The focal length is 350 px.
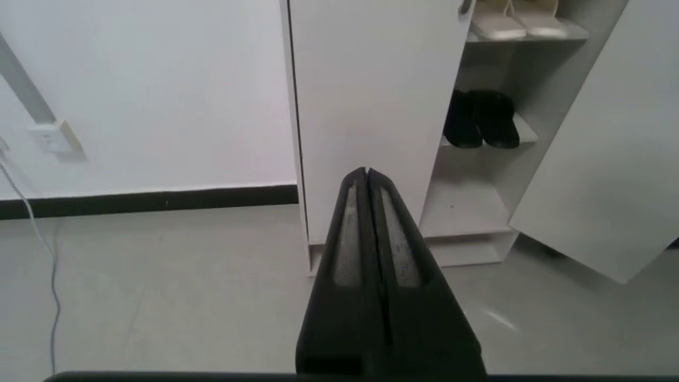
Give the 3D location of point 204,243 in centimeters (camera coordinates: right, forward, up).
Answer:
(-42.3, 109.2, -14.8)

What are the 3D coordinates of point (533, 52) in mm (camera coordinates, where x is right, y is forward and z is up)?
(478, 830, 353)

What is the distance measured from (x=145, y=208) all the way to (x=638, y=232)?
4.460ft

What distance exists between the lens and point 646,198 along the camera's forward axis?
2.240 feet

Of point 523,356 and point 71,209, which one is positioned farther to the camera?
point 71,209

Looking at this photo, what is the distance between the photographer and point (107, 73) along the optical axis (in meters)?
0.850

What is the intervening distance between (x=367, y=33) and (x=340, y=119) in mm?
158

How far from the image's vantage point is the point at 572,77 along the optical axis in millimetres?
702

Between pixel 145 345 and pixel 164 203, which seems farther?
pixel 164 203

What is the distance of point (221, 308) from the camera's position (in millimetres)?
953

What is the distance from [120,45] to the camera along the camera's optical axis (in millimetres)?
806

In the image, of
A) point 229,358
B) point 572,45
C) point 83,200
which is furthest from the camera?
point 83,200

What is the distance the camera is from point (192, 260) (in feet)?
3.451

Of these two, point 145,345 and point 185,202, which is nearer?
point 145,345

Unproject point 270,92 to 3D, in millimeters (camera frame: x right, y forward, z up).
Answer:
(-181, 923, 280)

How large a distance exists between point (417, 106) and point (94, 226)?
1.106 meters

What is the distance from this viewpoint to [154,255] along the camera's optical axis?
1065 millimetres

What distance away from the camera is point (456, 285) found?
1.006 meters

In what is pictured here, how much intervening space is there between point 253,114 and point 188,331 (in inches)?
24.10

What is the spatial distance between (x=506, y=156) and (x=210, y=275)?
926 millimetres

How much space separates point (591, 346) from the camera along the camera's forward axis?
890mm

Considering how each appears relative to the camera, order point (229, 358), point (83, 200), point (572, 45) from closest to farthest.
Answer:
point (572, 45), point (229, 358), point (83, 200)

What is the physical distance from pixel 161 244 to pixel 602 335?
51.03 inches
